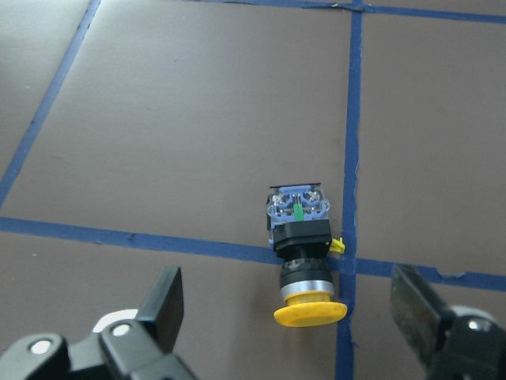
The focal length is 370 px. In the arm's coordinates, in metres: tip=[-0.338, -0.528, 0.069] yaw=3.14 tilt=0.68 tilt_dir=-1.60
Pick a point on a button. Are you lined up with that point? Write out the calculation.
Button: at (302, 253)
Where the gripper would land if lowered vertically: (281, 298)
Error right in the picture ~ 0.012 m
Error up in the picture ~ 0.024 m
Picture right, in the arm's axes = (cos(yaw), sin(yaw)) = (cos(3.14), sin(3.14)) = (-1.000, 0.002)
Picture up, in the arm's axes = (-sin(yaw), cos(yaw)) = (-0.002, -1.000)
Move = error right * picture right + error up * picture up = 0.012 * (-1.000, 0.002) + 0.024 * (-0.002, -1.000) = (-0.012, -0.024) m
Goal = tip + move = (-0.338, -0.528) + (-0.012, -0.024) = (-0.350, -0.552) m
Length of the move = sqrt((-0.012)**2 + (-0.024)**2) = 0.027 m
Lined up (within 0.02 m)? 0.027 >= 0.02, so no
